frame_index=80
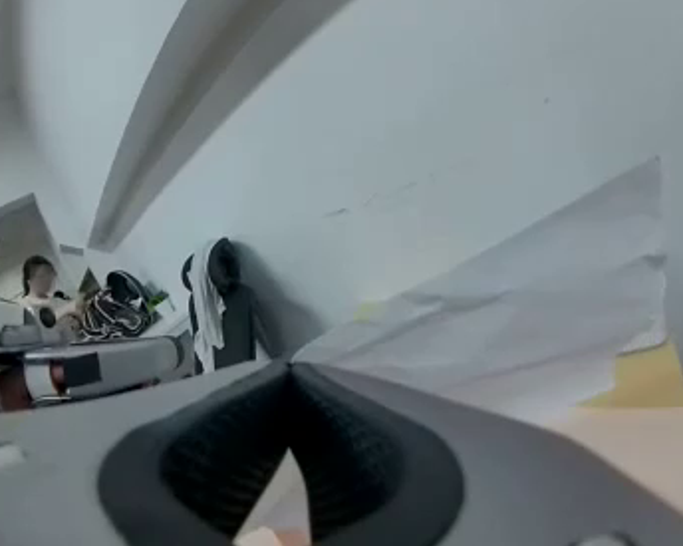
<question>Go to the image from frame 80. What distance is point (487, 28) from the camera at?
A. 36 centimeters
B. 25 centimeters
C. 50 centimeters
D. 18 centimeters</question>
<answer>A.</answer>
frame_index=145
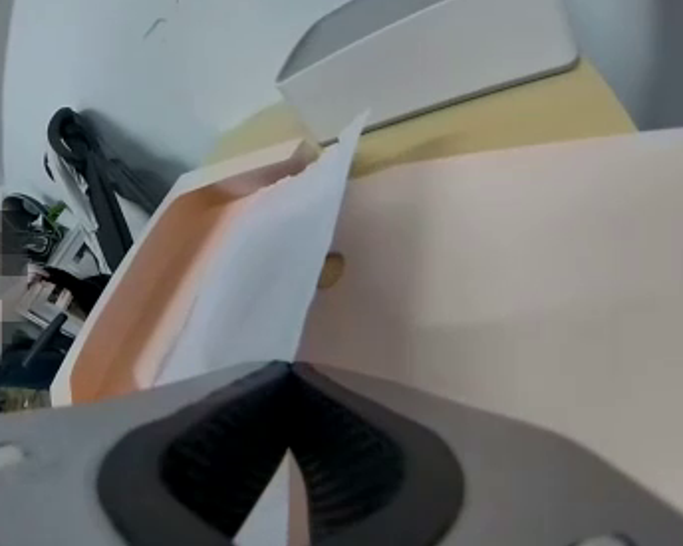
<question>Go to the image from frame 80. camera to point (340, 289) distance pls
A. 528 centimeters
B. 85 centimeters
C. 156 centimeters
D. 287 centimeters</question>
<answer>B.</answer>
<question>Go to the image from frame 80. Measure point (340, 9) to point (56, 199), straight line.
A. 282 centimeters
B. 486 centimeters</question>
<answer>A.</answer>
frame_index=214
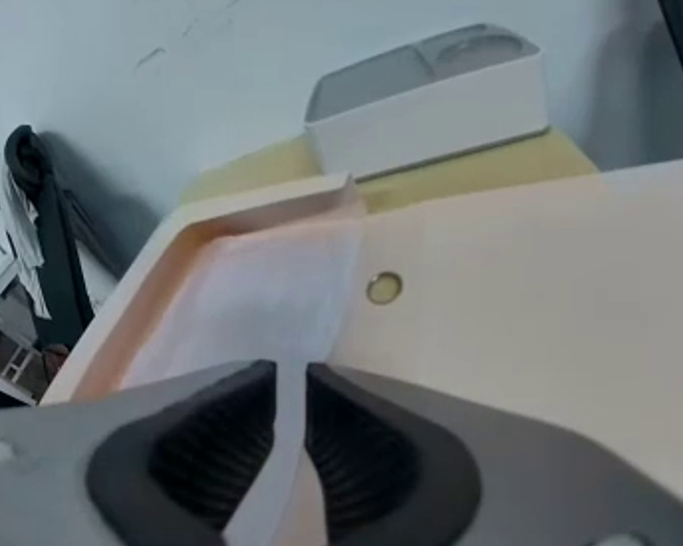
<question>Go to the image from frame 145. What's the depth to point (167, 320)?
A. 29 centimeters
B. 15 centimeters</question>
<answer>A.</answer>
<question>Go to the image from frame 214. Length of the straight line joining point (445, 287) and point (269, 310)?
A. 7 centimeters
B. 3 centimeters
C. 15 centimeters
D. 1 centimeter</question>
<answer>C.</answer>
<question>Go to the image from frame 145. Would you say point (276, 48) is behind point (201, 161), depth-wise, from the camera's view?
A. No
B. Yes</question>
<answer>A.</answer>
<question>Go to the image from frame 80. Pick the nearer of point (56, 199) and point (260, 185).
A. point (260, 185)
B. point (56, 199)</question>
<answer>A.</answer>
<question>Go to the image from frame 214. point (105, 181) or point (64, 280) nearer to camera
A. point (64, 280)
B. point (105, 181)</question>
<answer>A.</answer>
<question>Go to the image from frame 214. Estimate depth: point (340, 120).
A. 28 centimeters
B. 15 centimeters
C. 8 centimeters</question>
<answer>A.</answer>
